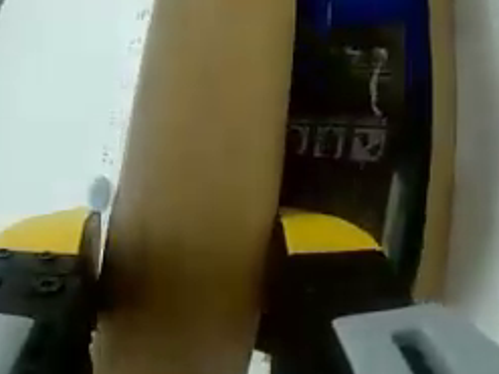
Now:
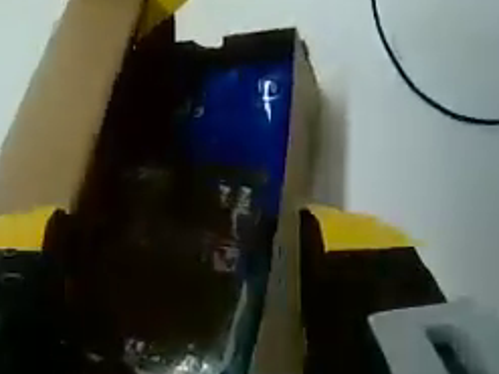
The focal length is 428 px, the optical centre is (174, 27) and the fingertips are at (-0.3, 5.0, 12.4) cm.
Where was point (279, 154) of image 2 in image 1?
[417, 0]
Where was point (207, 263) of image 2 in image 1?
[345, 156]
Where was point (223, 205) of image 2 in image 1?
[356, 74]
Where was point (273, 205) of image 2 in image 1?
[421, 64]
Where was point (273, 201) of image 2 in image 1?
[420, 59]
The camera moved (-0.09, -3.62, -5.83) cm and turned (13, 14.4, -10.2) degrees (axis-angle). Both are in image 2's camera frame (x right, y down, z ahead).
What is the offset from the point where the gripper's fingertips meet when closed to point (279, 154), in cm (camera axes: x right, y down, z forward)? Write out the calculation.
Same point in image 1: (417, 0)
Lens distortion: too large to triangulate
Estimated depth ≈ 28.9 cm
Right of the camera ≈ 7.5 cm
Down from the camera ≈ 9.0 cm
Offset = (right, down, depth) - fingertips = (7.5, 9.0, 28.9) - (-0.3, 5.0, 12.4) = (7.8, 4.0, 16.5) cm
Between the fingers? no
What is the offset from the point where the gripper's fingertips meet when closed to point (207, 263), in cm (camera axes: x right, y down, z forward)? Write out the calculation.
Same point in image 1: (345, 156)
Lens distortion: too large to triangulate
Estimated depth ≈ 25.3 cm
Right of the camera ≈ 2.2 cm
Down from the camera ≈ 15.7 cm
Offset = (right, down, depth) - fingertips = (2.2, 15.7, 25.3) - (-0.3, 5.0, 12.4) = (2.5, 10.7, 12.9) cm
Between the fingers? no
